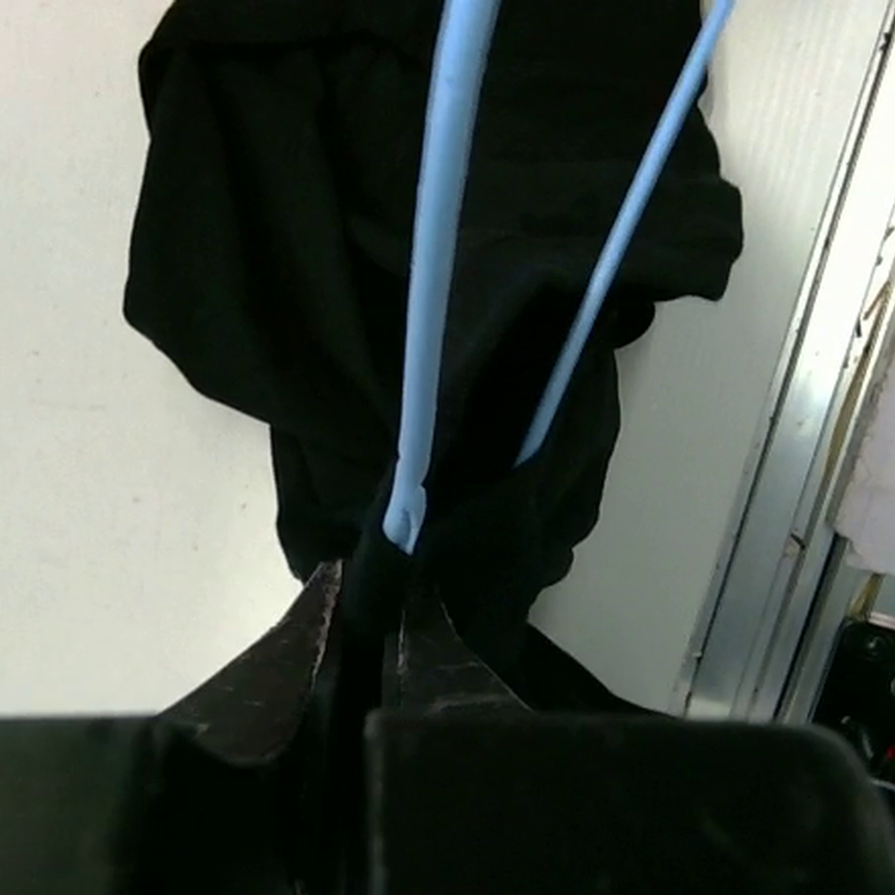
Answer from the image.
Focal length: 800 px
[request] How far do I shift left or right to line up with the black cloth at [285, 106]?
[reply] Roughly 57 mm to the left for the black cloth at [285, 106].
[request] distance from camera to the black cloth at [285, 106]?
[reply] About 393 mm.
